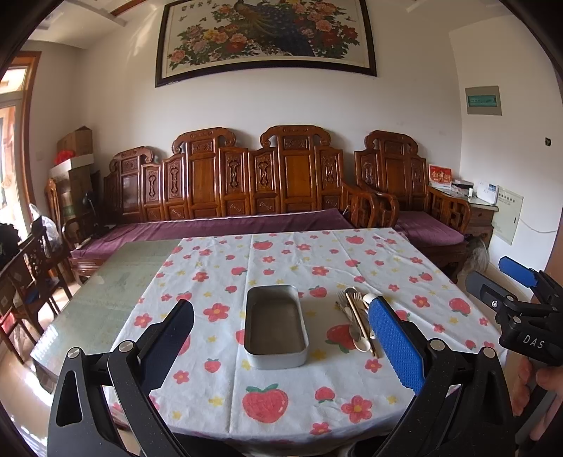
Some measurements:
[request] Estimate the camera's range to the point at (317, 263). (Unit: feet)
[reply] 2.4
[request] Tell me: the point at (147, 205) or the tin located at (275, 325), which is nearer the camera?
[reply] tin located at (275, 325)
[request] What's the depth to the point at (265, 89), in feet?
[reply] 4.4
